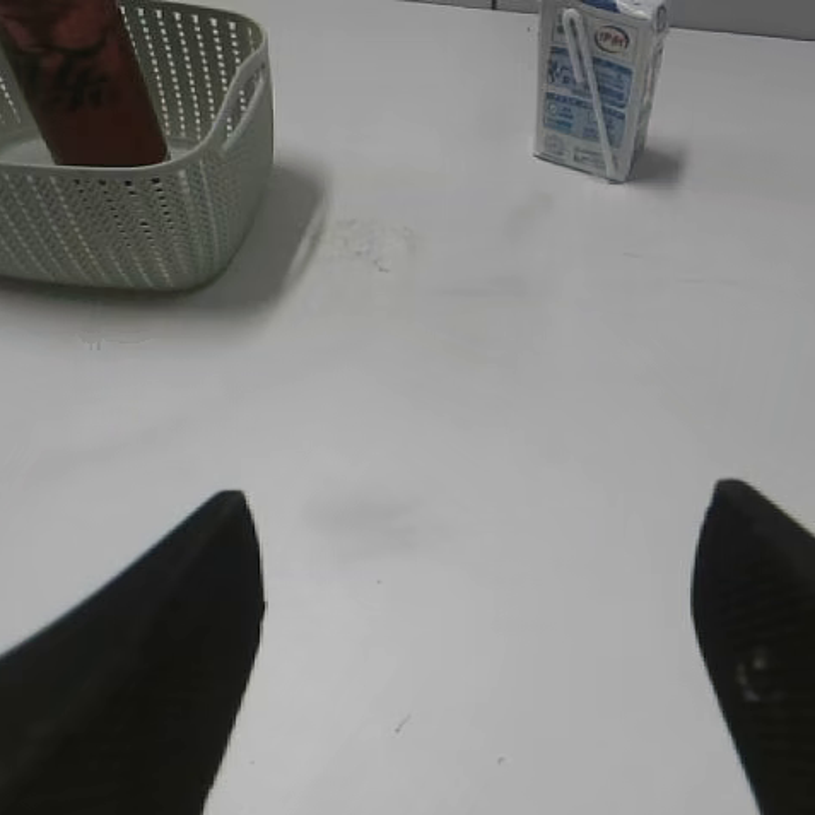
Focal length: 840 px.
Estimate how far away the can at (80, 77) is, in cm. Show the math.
Actual size ≈ 5.3 cm
Edges: (24, 98), (135, 58)
Apparent size = √((135 − 24)² + (98 − 58)²) = 118 px
Distance = focal length × actual size ÷ apparent size = 840 × 5.3 ÷ 118 = 37.7 cm
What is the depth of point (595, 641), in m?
0.321
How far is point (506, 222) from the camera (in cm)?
48.2
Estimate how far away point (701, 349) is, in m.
0.419
